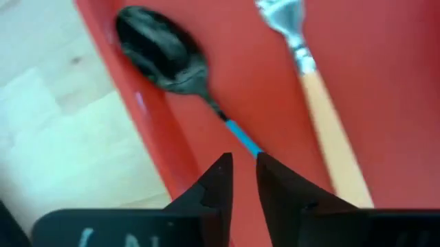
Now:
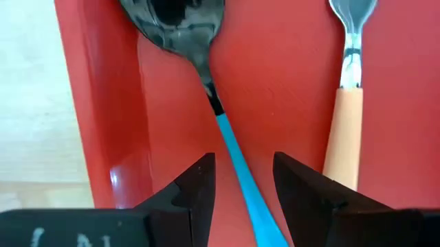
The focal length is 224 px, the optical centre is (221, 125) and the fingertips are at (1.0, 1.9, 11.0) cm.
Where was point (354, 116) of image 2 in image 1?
[320, 91]
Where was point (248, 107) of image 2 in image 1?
[247, 112]
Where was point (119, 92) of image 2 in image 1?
[163, 129]
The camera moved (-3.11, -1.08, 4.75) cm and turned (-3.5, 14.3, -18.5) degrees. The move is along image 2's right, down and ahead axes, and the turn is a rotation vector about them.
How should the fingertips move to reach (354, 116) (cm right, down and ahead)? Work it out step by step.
In image 1: (320, 91)
Lens distortion: small
Without the rotation = (320, 91) rotated by (3.5, -14.3, 18.5) degrees = (267, 103)
Parallax in x = 267 - 354 = -87 px
Pixels from centre = 267 - 221 = 46 px
Depth = (focal length * move right - pixels from centre * move ahead) / parallax = (224 * (-3.11) - 46 * 4.75) / (-87) = (-696.64 - 218.5) / (-87) = -915.14 / (-87) = 10.5 cm
Right of the camera = (x - centre x) * depth / focal length = (354 - 221) * 10.5 / 224 = 6.2 cm
Down from the camera = (y - centre y) * depth / focal length = (116 - 125) * 10.5 / 224 = -0.4 cm
Offset = (right, down, depth) - fingertips = (6.2, -0.4, 10.5) - (1.0, 1.9, 11.0) = (5.2, -2.3, -0.5) cm
Between the fingers? no
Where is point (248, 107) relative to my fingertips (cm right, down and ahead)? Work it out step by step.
In image 1: (247, 112)
Lens distortion: small
Without the rotation = (247, 112) rotated by (3.5, -14.3, 18.5) degrees = (197, 98)
Parallax in x = 197 - 248 = -51 px
Pixels from centre = 197 - 221 = -24 px
Depth = (focal length * move right - pixels from centre * move ahead) / parallax = (224 * (-3.11) - (-24) * 4.75) / (-51) = (-696.64 - (-114)) / (-51) = -582.64 / (-51) = 11.4 cm
Right of the camera = (x - centre x) * depth / focal length = (248 - 221) * 11.4 / 224 = 1.4 cm
Down from the camera = (y - centre y) * depth / focal length = (107 - 125) * 11.4 / 224 = -0.9 cm
Offset = (right, down, depth) - fingertips = (1.4, -0.9, 11.4) - (1.0, 1.9, 11.0) = (0.4, -2.8, 0.4) cm
Between the fingers? no
